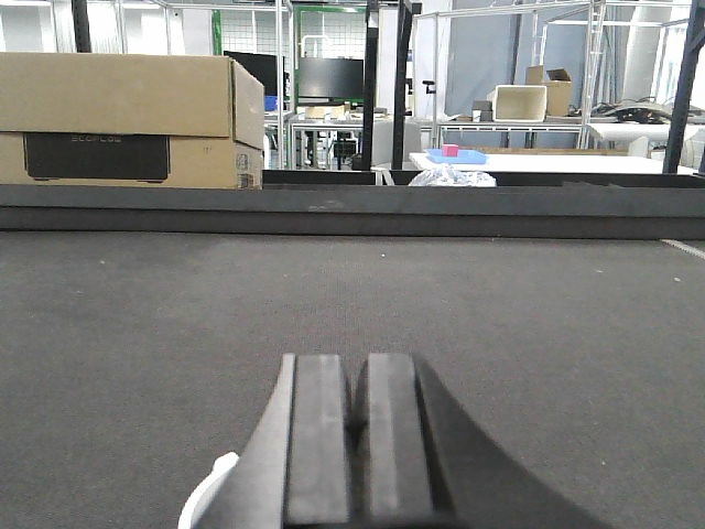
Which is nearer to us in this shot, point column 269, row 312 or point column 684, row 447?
point column 684, row 447
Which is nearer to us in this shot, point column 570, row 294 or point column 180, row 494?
point column 180, row 494
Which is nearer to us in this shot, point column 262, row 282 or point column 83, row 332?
point column 83, row 332
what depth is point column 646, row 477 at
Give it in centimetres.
36.9 centimeters
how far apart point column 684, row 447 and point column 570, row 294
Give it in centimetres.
30.9 centimeters
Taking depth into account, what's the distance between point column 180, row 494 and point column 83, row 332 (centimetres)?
28.3 centimeters
